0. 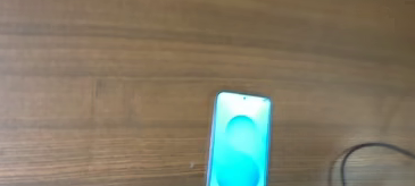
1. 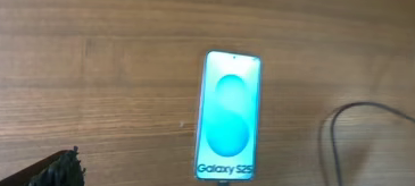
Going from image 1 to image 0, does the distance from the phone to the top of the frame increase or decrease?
Increase
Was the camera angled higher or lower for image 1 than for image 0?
Lower
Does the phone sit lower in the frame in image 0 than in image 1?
Yes
